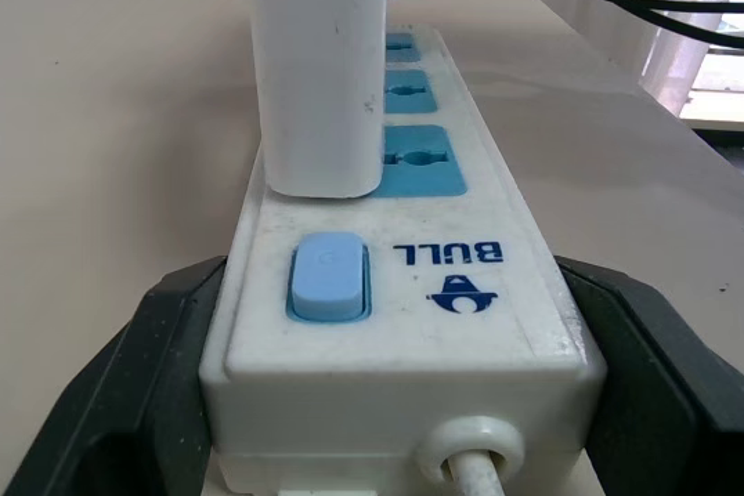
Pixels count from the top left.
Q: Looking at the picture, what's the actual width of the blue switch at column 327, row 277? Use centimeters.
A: Approximately 1.2 cm.
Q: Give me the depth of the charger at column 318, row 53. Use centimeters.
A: Approximately 8.6 cm.
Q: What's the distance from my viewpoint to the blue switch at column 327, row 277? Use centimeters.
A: Approximately 8.4 cm.
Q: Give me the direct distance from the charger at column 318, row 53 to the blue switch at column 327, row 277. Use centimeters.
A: Approximately 3.5 cm.
